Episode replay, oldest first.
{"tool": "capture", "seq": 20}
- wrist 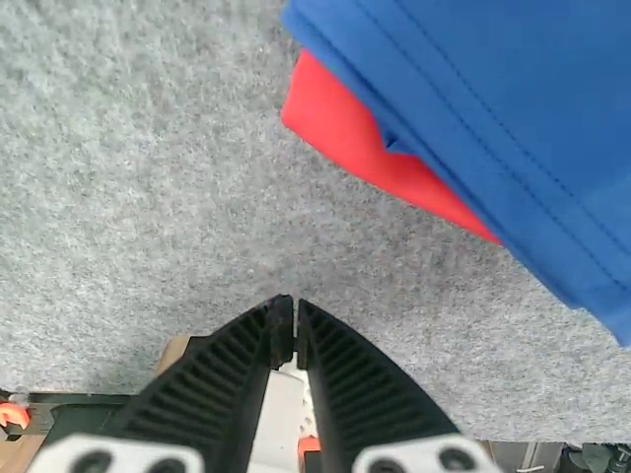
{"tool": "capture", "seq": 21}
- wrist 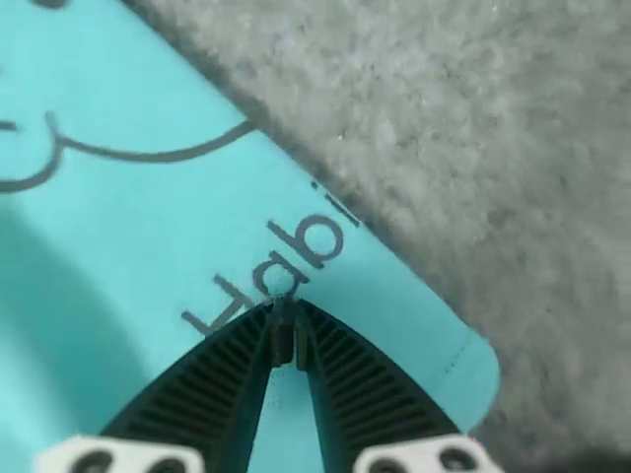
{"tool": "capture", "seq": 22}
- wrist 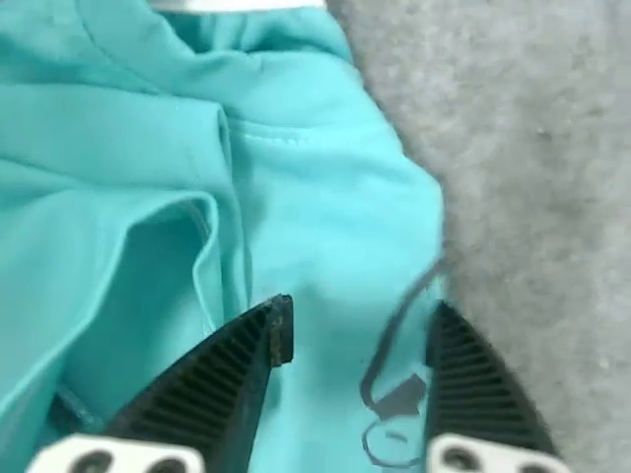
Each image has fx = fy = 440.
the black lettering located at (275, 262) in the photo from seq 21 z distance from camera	13.2 centimeters
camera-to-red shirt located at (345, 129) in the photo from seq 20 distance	14.1 centimeters
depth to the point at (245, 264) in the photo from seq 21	12.9 centimeters
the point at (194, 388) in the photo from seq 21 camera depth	9.2 centimeters
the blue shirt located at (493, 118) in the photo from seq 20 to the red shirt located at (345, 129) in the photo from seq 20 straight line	4.5 centimeters
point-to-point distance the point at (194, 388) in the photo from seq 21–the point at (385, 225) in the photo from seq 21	7.1 centimeters
